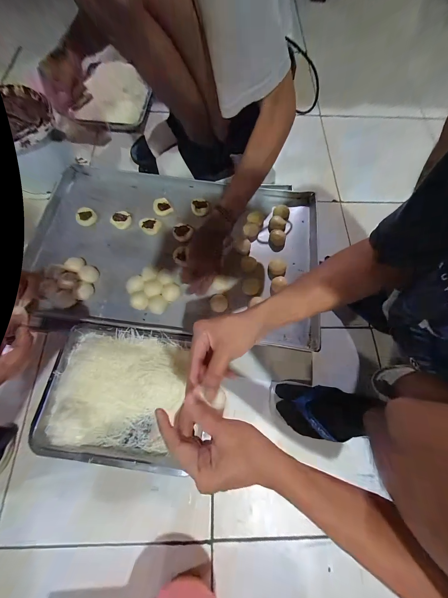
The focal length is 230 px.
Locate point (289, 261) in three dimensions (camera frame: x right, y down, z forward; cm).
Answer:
(17.1, -9.9, 59.0)

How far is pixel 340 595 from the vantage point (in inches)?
17.52

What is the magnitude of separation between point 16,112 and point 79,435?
2.768ft

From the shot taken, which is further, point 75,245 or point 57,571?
point 75,245

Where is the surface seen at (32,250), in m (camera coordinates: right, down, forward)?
(-0.497, -0.125, 0.584)

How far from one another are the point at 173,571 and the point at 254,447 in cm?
39.7

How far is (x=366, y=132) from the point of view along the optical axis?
83.6 centimetres

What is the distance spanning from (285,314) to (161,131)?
66.6cm

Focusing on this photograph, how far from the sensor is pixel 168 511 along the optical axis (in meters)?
0.44

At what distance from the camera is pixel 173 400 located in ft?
1.57

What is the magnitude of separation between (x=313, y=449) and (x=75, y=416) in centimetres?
49.6

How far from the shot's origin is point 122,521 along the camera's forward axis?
43.0 cm

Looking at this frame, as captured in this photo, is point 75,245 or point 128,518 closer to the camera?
point 128,518

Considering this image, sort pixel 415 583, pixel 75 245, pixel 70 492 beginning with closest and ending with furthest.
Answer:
pixel 415 583 < pixel 70 492 < pixel 75 245

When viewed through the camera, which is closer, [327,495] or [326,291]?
[327,495]

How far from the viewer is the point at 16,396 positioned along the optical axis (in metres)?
0.49

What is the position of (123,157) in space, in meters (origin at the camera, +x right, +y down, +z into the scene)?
(-0.357, -0.503, 0.798)

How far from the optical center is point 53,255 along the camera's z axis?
58.9 cm

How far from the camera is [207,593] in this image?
388 millimetres

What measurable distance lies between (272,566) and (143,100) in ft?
4.35

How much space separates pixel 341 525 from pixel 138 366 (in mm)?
399

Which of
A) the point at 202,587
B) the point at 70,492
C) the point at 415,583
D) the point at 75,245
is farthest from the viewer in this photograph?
the point at 75,245

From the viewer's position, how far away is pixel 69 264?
556 millimetres
